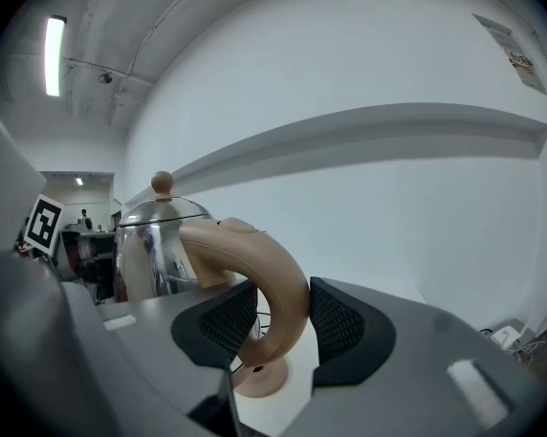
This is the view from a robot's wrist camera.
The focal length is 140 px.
Q: If I drew a straight line from the curved tan handle at x=279, y=281 to the spot at pixel x=374, y=205, how long would it be? I need it in metres. No need to be exact. Leave out the unit.
A: 0.52
Q: Need depth of the curved tan handle at x=279, y=281 from the camera. I need it in metres. No need to be exact. Leave out the unit.
A: 0.08
Q: Check whether the distance from the camera to the spot at pixel x=374, y=205 exceeds 0.24 metres.
A: Yes.
Q: How far does the camera sit from the spot at pixel x=242, y=136? I need it in metres. No need to be exact. Leave out the unit.
A: 0.51
Q: The spot at pixel x=316, y=141 is how far from the camera? I need it in metres. No need to be exact. Leave out the unit.
A: 0.51
Q: Depth reading at the spot at pixel x=305, y=272? I need it in metres. No need to be exact. Leave out the unit.
A: 0.63
Q: What's the z-distance of the spot at pixel x=242, y=210 from the camera? I need it in metres. No need to be exact. Leave out the unit.
A: 0.76
Q: The spot at pixel x=292, y=242 is how far from the camera? I need it in metres. No need to be exact. Leave out the unit.
A: 0.64
